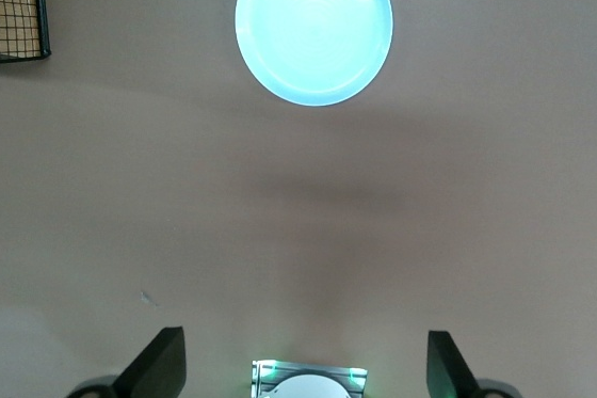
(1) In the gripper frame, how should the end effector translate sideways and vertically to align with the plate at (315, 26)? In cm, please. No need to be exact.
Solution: left by 1, then up by 22
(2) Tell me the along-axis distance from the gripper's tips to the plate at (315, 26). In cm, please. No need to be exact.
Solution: 36
